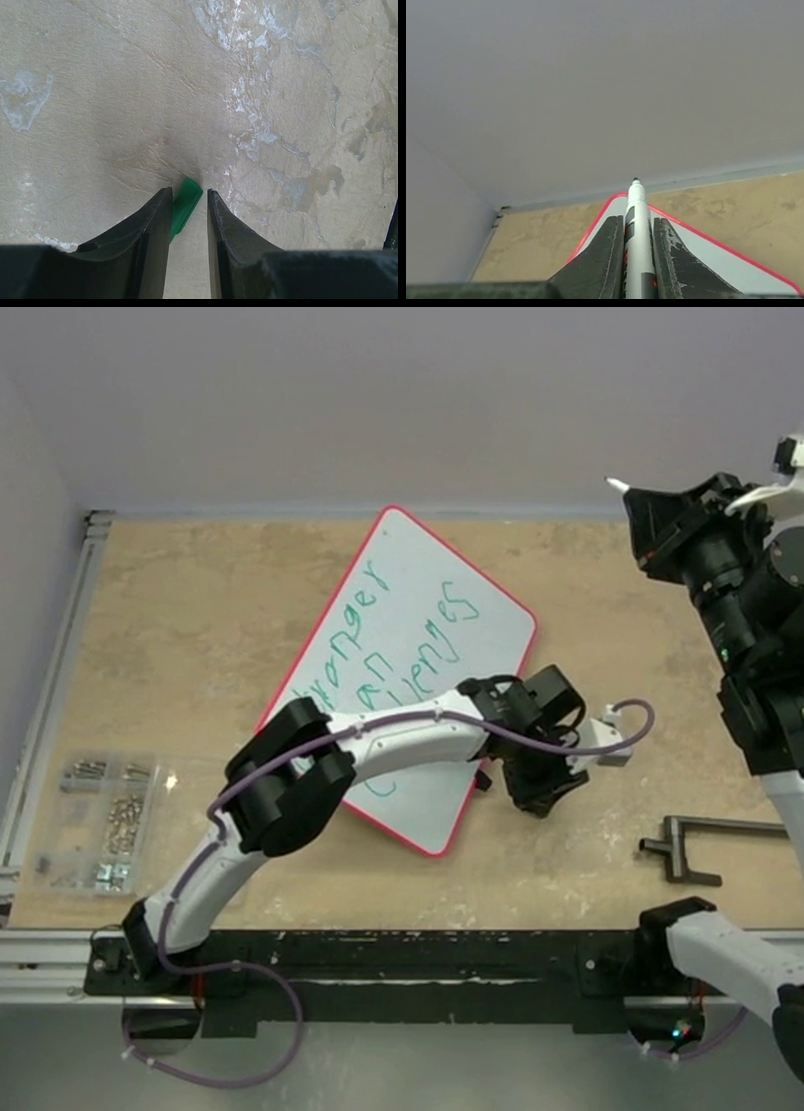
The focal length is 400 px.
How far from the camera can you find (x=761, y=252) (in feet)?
1.981

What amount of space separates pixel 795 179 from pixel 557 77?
17.64 inches

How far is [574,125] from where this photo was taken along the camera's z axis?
0.784 metres

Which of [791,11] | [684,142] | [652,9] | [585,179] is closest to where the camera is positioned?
[791,11]

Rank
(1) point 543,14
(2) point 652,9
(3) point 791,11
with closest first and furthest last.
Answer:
(3) point 791,11
(2) point 652,9
(1) point 543,14

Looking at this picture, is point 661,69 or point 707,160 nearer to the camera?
point 661,69

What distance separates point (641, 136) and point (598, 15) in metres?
0.251

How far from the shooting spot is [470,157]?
0.964 metres

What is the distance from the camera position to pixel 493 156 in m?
0.935

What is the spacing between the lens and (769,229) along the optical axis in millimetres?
623

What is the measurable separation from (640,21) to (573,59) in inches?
5.45

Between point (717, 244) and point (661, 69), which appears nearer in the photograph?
point (717, 244)

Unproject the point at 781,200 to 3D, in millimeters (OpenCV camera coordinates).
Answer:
(299, 87, 647)

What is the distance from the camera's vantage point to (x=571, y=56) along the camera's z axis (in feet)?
2.181

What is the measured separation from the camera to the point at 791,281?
1.669 ft

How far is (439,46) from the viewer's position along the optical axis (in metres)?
0.727

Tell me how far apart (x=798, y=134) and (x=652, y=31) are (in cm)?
30.7

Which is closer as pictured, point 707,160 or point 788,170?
point 788,170

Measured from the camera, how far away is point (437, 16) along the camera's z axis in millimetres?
679

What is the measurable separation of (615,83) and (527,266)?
0.451 metres

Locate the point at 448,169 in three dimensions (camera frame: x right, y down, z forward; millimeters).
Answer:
(-379, 50, 1020)

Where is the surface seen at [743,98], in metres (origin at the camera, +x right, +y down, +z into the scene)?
(0.226, -0.082, 0.630)

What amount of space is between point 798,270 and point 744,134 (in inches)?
9.68
